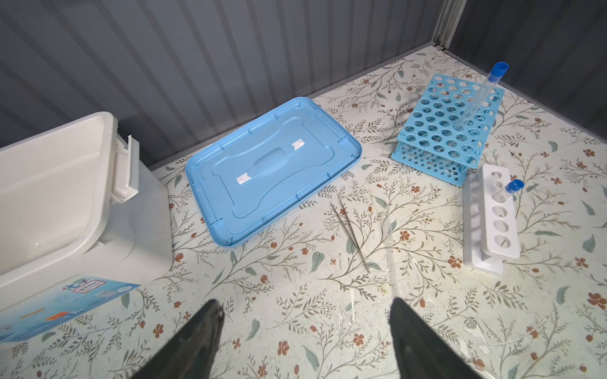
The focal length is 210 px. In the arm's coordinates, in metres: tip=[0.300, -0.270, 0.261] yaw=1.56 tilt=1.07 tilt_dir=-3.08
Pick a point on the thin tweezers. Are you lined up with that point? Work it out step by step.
Thin tweezers: pixel (349, 233)
Where the gripper would land if lowered vertically: (325, 335)
Offset right in the image ≈ 0.052 m
Offset up in the image ≈ 0.138 m
Image right, in the arm's axes = (cos(yaw), sin(yaw)) = (cos(1.56), sin(1.56)) = (0.011, 1.000)
Image up, in the arm's axes = (-sin(yaw), cos(yaw)) = (-1.000, 0.011)
Move = offset right × image right + offset up × image up = 0.052 × (0.011, 1.000) + 0.138 × (-1.000, 0.011) = (-0.137, 0.054) m
Goal = tip + move = (0.300, -0.270) + (-0.137, 0.054) = (0.163, -0.216) m
Length of the move = √((-0.137)² + 0.054²) = 0.147 m
Lined up (within 0.02 m)? 0.147 ≥ 0.02, so no
